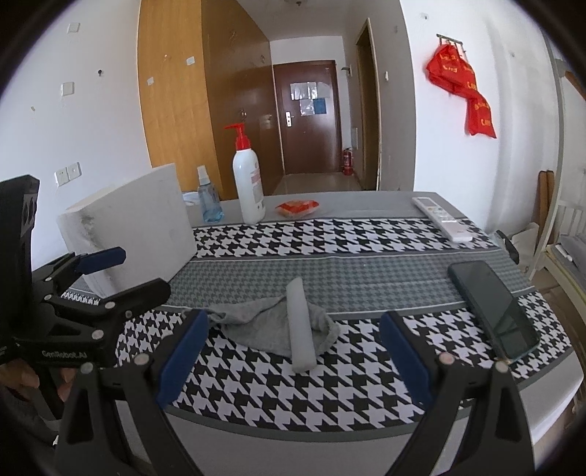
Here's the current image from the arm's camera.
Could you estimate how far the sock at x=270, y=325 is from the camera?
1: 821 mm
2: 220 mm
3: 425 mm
2
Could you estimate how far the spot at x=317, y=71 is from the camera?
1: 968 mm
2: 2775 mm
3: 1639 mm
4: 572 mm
2
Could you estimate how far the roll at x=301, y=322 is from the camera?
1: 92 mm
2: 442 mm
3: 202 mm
3
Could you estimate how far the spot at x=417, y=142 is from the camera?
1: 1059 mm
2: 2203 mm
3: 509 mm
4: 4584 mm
1
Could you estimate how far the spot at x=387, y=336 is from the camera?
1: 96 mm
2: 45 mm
1
